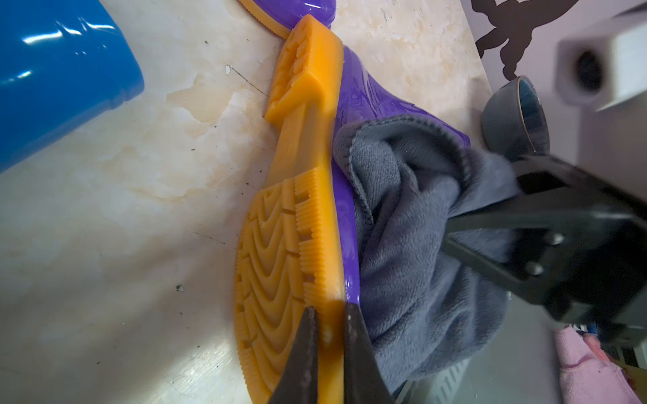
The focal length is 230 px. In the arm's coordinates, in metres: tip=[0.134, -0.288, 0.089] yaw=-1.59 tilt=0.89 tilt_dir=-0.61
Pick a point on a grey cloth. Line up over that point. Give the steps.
Grey cloth: at (432, 307)
Spot straight below the gripper: (325, 322)
Gap right in the image ≈ 0.069 m
Gap up in the image ≈ -0.003 m
Image right, in the arm's axes = (cos(yaw), sin(yaw)) = (cos(-1.59), sin(-1.59)) = (-0.019, -1.000)
Image up, in the arm's axes = (-sin(yaw), cos(yaw)) = (1.000, -0.019)
Move = gap right * image right + gap up * image up = 0.069 * (-0.019, -1.000) + (-0.003) * (1.000, -0.019) = (-0.004, -0.069) m
Goal = tip + move = (0.134, -0.288) + (-0.004, -0.069) = (0.130, -0.357) m
Length of the move = sqrt((-0.004)^2 + (-0.069)^2) = 0.069 m
Lined up before moving (within 0.02 m)? 0.069 >= 0.02, so no
